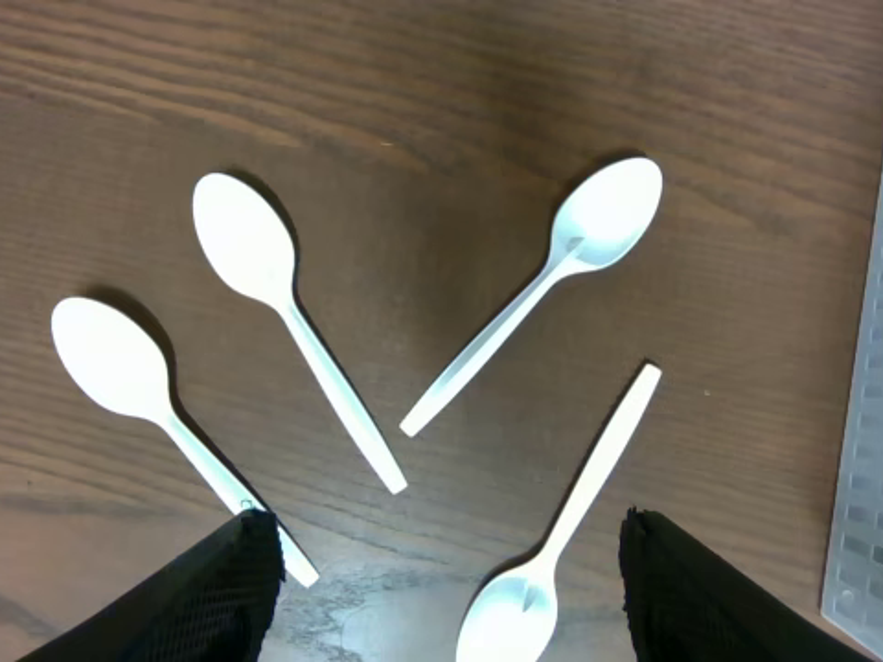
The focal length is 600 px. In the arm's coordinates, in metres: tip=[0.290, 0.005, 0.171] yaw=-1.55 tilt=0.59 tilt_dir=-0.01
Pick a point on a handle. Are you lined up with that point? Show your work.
Handle: at (339, 392)
Spot straight below the gripper: (433, 457)
Error right in the image: about -0.044 m
Error up in the image: about 0.030 m
Image right, in the arm's axes = (cos(yaw), sin(yaw)) = (cos(-1.55), sin(-1.55)) = (0.021, -1.000)
Image up, in the arm's axes = (-sin(yaw), cos(yaw)) = (1.000, 0.021)
Move = error right * image right + error up * image up = -0.044 * (0.021, -1.000) + 0.030 * (1.000, 0.021) = (0.029, 0.045) m
New position = tip + move = (0.290, 0.005) + (0.029, 0.045) = (0.319, 0.050) m
Distance to move = sqrt(0.029^2 + 0.045^2) = 0.054 m
Lined up (within 0.02 m)? 0.054 >= 0.02, so no
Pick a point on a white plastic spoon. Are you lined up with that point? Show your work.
White plastic spoon: at (245, 239)
Spot straight below the gripper: (433, 457)
Error right in the image: about -0.088 m
Error up in the image: about 0.099 m
Image right, in the arm's axes = (cos(yaw), sin(yaw)) = (cos(-1.55), sin(-1.55)) = (0.021, -1.000)
Image up, in the arm's axes = (-sin(yaw), cos(yaw)) = (1.000, 0.021)
Move = error right * image right + error up * image up = -0.088 * (0.021, -1.000) + 0.099 * (1.000, 0.021) = (0.097, 0.090) m
New position = tip + move = (0.290, 0.005) + (0.097, 0.090) = (0.387, 0.095) m
Distance to move = sqrt(0.097^2 + 0.090^2) = 0.132 m
Lined up (within 0.02 m)? 0.132 >= 0.02, so no
